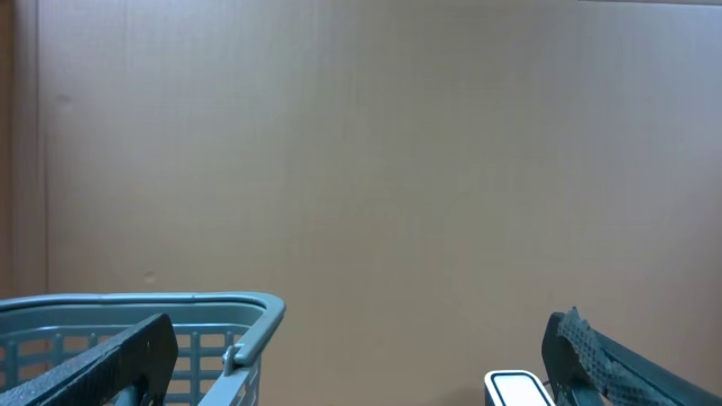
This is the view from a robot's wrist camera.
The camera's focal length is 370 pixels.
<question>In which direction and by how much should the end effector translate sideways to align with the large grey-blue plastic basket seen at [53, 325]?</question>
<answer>12.4in left.</answer>
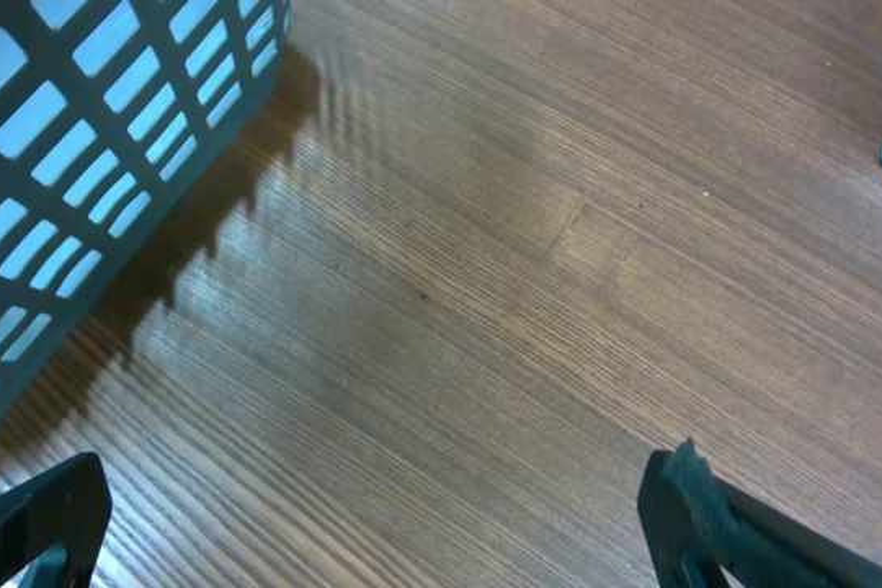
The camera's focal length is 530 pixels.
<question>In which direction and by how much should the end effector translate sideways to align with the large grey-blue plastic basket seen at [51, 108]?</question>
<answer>4.0in left.</answer>
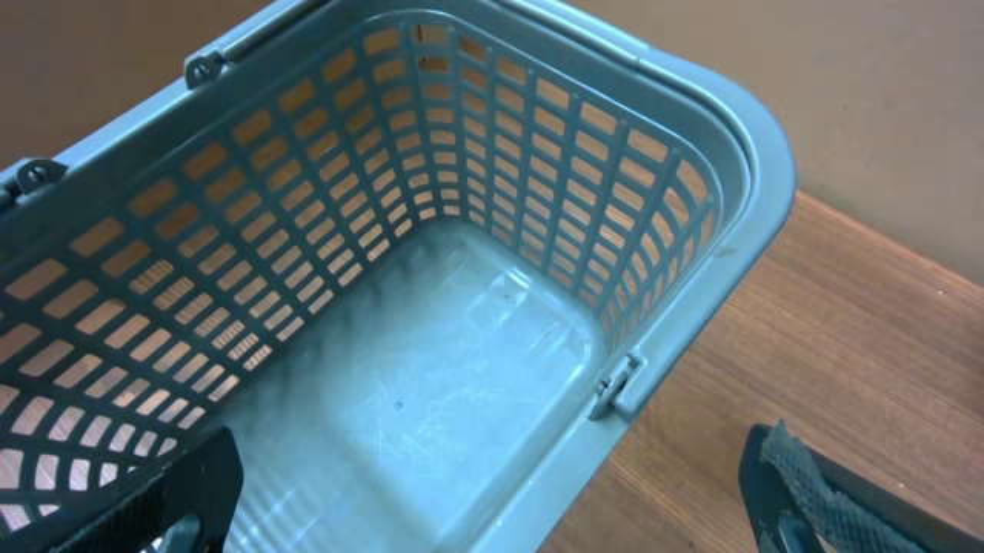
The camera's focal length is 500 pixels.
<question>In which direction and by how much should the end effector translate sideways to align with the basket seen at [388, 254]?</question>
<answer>4.1in left.</answer>
